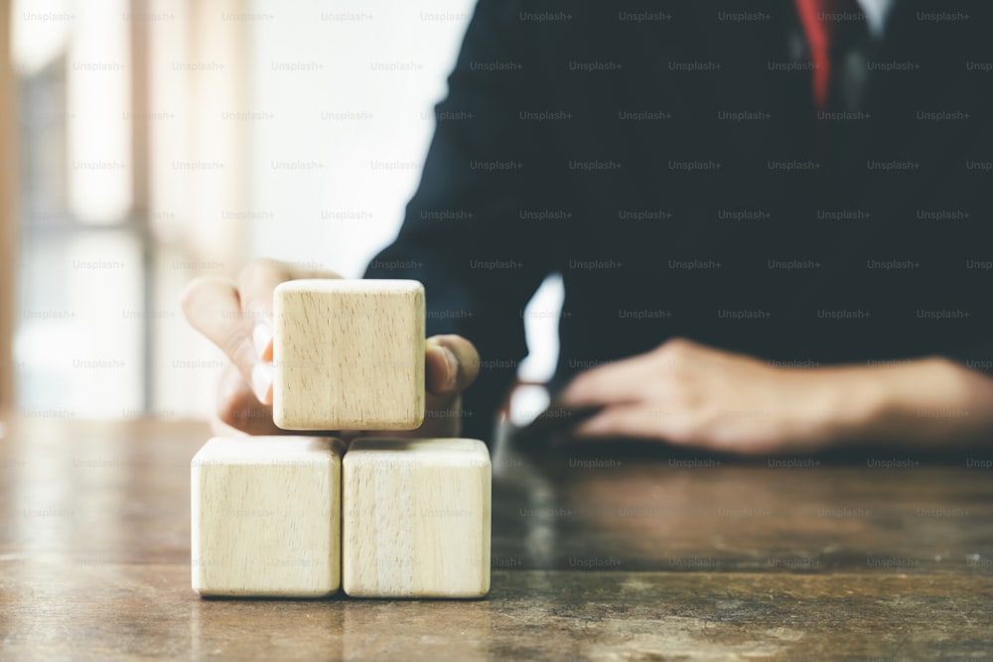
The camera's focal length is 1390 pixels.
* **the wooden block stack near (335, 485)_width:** 3.7 in
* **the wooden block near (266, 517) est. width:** 1.7 in
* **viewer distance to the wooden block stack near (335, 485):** 16.3 in
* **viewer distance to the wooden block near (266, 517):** 16.3 in
